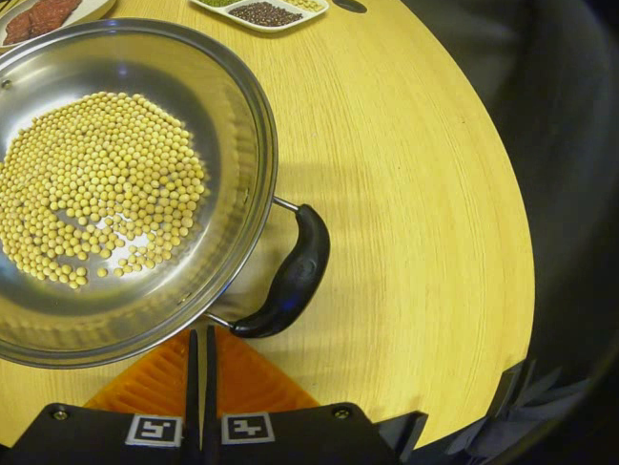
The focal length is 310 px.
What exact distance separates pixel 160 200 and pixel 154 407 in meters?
0.147

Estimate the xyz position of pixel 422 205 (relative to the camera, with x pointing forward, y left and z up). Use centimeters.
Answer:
(24.9, -9.9, 2.2)

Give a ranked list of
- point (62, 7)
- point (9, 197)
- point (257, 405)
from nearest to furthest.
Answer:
point (257, 405) < point (9, 197) < point (62, 7)

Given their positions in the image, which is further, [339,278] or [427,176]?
[427,176]

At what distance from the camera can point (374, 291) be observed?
21.5 cm

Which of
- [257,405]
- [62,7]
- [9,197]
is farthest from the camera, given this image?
[62,7]

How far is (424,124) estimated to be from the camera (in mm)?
282

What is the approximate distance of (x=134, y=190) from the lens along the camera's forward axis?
17.5 cm

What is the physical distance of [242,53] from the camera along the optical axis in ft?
0.844

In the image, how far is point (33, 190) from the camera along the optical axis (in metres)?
0.150

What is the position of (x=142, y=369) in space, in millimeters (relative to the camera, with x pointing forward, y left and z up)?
(94, 58, -62)

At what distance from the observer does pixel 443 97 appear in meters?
0.309

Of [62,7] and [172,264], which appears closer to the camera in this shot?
[172,264]

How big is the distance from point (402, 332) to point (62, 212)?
262 mm

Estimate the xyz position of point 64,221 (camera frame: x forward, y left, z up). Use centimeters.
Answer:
(15.4, 15.9, 0.6)

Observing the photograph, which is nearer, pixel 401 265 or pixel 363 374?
pixel 363 374

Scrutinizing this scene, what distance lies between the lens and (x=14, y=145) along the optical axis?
14.8cm

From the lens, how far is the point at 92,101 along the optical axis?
176 millimetres

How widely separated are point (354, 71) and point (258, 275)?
0.251 m

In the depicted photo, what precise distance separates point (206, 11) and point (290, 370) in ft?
1.414

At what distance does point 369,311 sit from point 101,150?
0.234 meters

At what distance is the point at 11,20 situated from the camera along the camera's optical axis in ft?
0.553

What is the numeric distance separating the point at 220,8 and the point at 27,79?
0.235m
